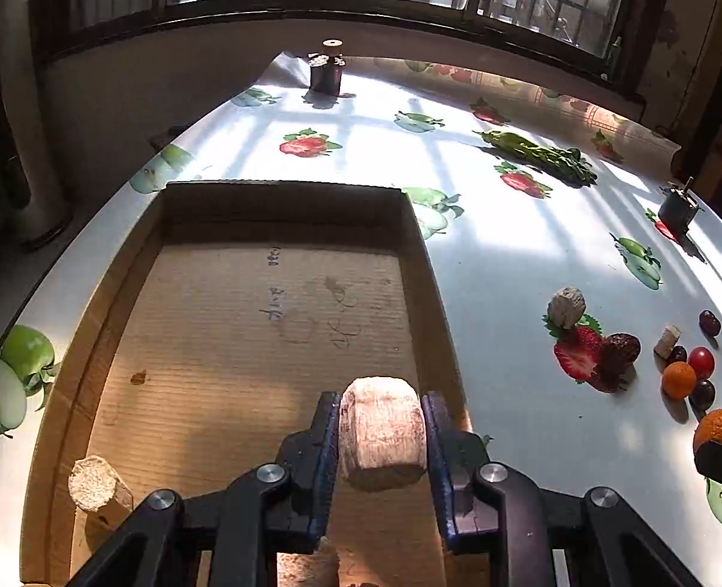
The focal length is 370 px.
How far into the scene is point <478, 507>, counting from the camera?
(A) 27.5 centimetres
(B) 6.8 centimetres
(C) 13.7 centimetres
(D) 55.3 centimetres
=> (B) 6.8 centimetres
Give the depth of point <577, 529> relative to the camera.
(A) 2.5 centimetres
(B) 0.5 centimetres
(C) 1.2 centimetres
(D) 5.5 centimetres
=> (D) 5.5 centimetres
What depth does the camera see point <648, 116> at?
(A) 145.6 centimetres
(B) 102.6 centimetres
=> (B) 102.6 centimetres
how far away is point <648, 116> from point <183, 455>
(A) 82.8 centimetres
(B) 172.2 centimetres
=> (B) 172.2 centimetres
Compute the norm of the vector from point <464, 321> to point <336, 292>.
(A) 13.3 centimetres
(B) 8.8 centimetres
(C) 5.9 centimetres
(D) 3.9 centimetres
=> (B) 8.8 centimetres
